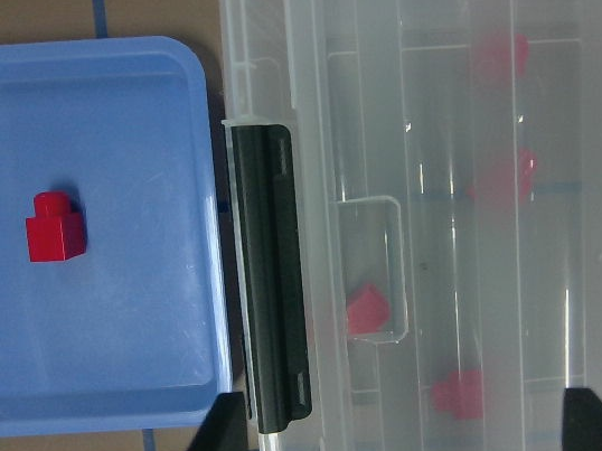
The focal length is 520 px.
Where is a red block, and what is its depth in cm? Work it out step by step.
Pixel: (56, 229)
Edge pixels: (51, 190), (59, 260)
Span in pixels = sqrt((59 - 51)^2 + (260 - 190)^2) = 70 px
True span ≈ 5.7 cm
Depth = focal length * true span / span in pixels = 520 * 5.7 / 70 = 42.3 cm
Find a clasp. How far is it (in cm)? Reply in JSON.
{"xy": [270, 281], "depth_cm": 26.1}
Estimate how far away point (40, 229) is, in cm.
40.7
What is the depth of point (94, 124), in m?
0.417
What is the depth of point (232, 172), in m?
0.254
